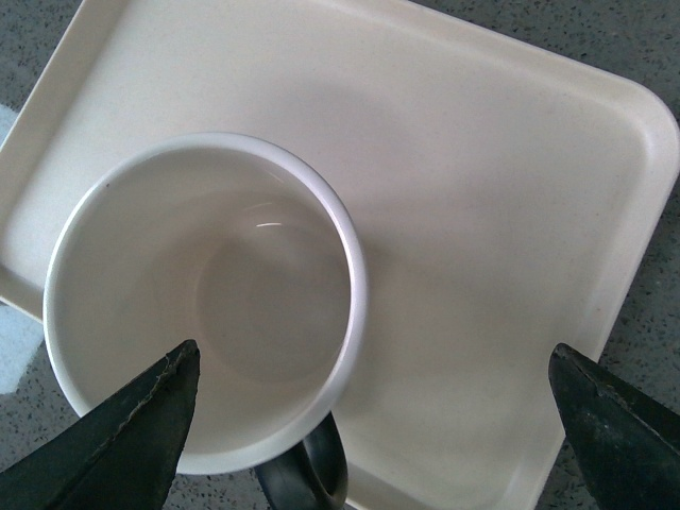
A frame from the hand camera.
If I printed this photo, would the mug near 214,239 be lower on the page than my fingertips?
no

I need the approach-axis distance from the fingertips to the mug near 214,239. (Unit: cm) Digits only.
10.3

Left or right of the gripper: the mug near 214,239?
left

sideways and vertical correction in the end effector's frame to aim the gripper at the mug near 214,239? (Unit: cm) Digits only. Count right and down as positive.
[-6.8, 2.3]

